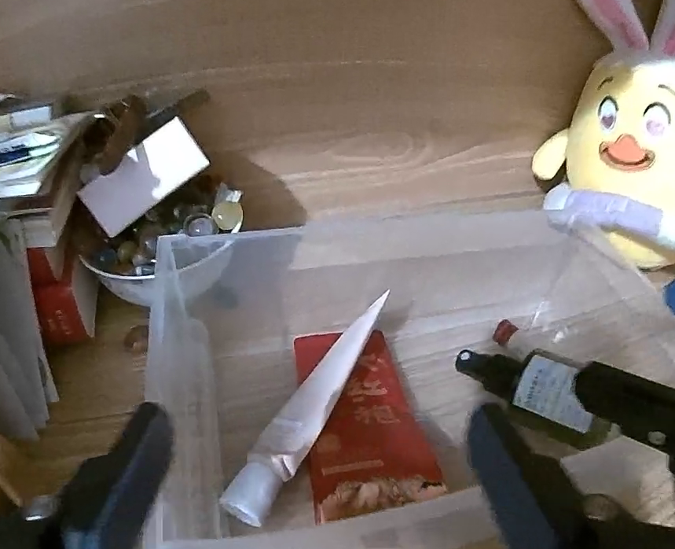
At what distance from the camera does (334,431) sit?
0.219 metres

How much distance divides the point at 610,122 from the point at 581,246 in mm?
122

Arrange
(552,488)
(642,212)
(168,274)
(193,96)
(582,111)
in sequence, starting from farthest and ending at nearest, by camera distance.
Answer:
(582,111) → (642,212) → (193,96) → (168,274) → (552,488)

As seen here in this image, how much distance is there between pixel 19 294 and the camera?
209mm

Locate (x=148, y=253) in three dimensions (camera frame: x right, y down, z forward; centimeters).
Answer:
(-10.7, -1.2, 26.1)

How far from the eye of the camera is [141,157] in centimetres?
24.7

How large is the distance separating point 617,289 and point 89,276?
328 mm

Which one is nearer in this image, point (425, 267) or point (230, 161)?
point (425, 267)

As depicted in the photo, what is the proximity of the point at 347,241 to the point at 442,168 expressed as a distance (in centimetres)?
18.5

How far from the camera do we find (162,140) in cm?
24.8

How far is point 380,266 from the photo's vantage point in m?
0.277

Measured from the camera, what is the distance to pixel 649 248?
0.319 metres

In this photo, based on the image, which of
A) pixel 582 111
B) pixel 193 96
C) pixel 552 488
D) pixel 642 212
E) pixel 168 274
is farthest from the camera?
pixel 582 111

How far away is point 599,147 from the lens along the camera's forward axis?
336mm

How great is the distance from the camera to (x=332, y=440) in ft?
0.697

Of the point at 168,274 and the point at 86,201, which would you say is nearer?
the point at 168,274

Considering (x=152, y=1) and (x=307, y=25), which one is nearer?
(x=152, y=1)

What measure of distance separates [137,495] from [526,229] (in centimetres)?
27.0

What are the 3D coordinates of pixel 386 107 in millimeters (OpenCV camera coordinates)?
(38, -129, 356)

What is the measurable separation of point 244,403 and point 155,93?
210mm

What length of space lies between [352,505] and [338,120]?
27.0cm

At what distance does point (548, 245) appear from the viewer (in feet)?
0.987

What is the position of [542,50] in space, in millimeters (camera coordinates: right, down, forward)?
(178, -194, 360)
